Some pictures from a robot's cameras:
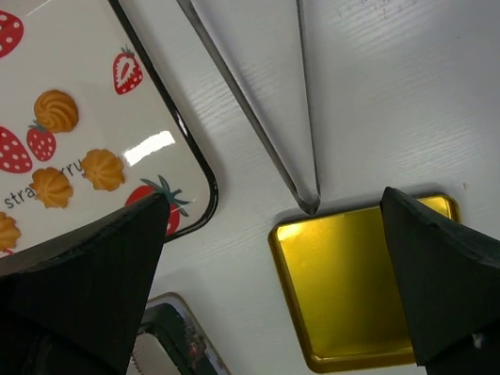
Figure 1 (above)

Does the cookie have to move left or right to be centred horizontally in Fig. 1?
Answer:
right
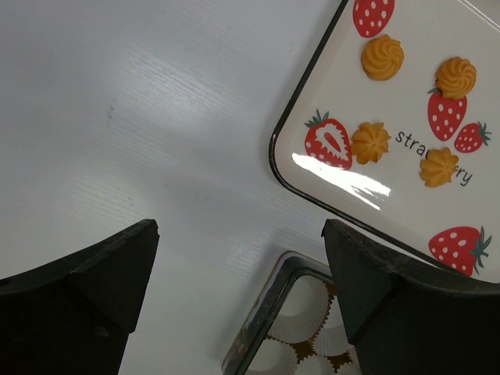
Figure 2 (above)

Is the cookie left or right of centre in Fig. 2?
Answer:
right
